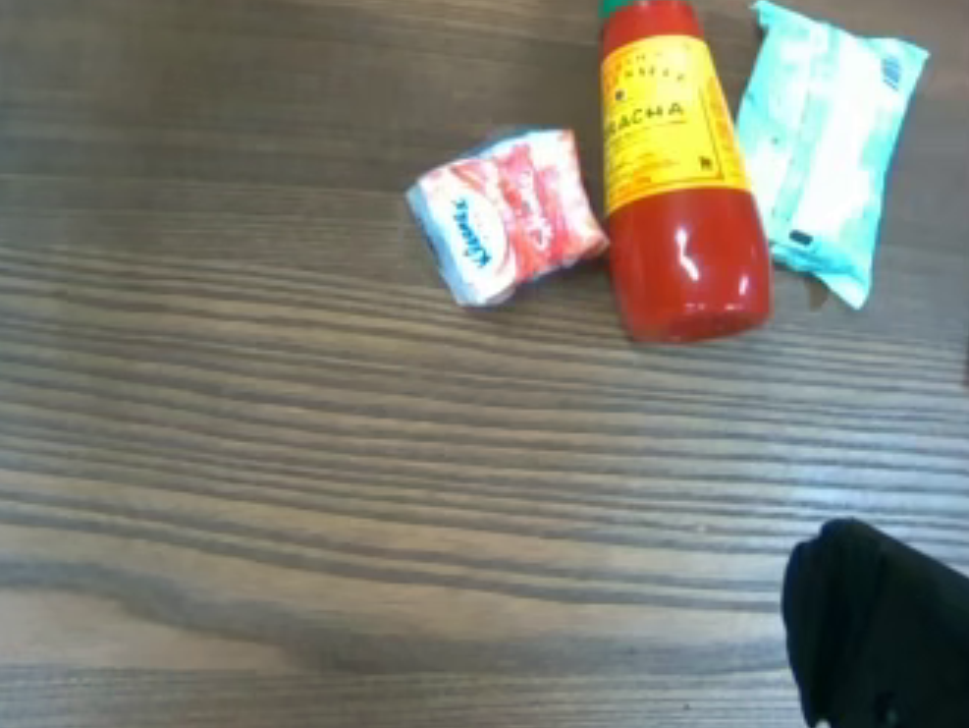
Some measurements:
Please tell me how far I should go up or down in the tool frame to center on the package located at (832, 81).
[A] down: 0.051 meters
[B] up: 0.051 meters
A

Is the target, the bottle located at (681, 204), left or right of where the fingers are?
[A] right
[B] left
A

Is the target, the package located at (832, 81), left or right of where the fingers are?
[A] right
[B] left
A

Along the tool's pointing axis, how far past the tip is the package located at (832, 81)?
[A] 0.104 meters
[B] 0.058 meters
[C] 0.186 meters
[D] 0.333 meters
D

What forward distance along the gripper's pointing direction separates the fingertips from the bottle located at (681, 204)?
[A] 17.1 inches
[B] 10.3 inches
B

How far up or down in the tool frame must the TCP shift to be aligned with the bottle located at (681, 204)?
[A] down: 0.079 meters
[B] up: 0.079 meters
A

